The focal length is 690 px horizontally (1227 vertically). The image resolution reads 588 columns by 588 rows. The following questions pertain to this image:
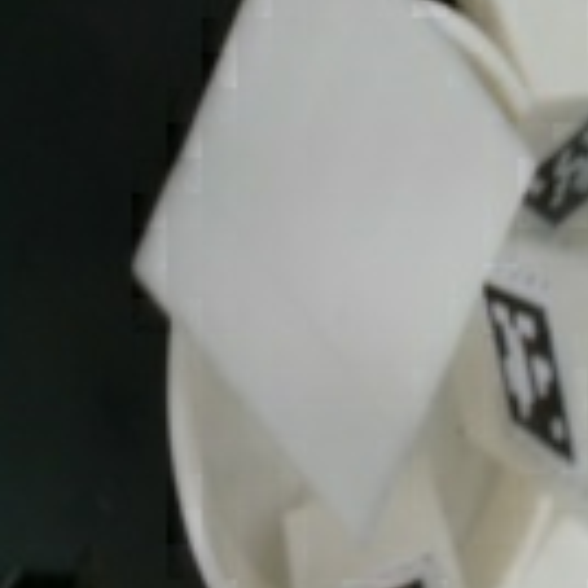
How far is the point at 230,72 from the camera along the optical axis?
0.081 metres

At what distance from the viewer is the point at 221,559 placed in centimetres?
17.2

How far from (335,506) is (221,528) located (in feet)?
0.312

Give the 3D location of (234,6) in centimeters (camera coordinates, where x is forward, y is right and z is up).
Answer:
(17.8, -1.5, 4.1)

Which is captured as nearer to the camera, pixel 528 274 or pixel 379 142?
pixel 379 142

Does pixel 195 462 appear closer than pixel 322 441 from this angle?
No

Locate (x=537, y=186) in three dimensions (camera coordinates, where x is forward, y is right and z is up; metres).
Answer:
(0.135, 0.049, 0.012)

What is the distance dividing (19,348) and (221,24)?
70 millimetres

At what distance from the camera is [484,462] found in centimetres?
19.6

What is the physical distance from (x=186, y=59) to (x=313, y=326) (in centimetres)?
10.6

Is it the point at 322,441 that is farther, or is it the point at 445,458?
the point at 445,458

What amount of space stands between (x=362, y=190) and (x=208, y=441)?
106mm

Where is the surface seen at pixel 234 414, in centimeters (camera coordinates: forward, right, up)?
(18.4, -1.5, -1.8)

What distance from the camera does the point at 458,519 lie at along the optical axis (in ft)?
0.646

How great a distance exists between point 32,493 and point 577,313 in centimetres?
14.2

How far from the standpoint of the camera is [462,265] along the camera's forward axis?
8.3 centimetres

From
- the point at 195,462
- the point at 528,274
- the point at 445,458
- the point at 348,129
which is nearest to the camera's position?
the point at 348,129

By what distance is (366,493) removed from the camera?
3.40 inches

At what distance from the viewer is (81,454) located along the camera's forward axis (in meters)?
0.191

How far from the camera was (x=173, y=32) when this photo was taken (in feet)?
0.582

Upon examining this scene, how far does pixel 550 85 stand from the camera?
0.160 meters

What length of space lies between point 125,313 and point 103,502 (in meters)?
0.030

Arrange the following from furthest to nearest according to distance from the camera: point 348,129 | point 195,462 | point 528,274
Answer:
point 195,462
point 528,274
point 348,129
